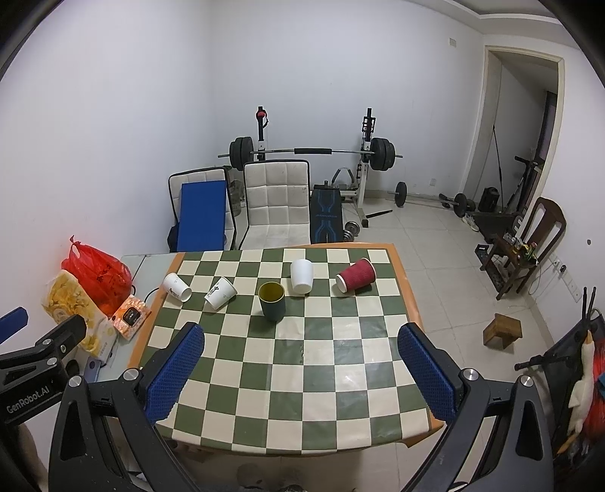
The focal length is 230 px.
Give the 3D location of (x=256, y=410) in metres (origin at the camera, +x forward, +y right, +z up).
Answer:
(0.444, -0.098, -0.352)

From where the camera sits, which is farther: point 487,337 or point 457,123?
point 457,123

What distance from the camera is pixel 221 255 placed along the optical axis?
2.700 feet

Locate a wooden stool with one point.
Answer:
(503, 329)

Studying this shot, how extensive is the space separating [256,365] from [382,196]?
247.4cm

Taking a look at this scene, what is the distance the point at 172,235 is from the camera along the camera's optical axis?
126.9cm

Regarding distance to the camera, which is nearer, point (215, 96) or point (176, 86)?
point (176, 86)

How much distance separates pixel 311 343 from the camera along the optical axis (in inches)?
22.65

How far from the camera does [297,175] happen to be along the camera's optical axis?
1.27 meters

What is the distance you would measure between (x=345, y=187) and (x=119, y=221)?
210.8 centimetres

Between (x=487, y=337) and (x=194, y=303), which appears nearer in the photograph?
(x=194, y=303)

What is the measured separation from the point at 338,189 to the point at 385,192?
69.0cm

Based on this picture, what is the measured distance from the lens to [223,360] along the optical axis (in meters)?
0.54

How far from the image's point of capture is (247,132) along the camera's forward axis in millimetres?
2017

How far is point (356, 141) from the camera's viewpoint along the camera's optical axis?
2.12 meters

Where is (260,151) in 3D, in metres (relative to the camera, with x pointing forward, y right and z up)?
(1.889, -0.342, 0.923)

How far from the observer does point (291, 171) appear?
126.2cm

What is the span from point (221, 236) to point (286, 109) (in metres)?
1.47
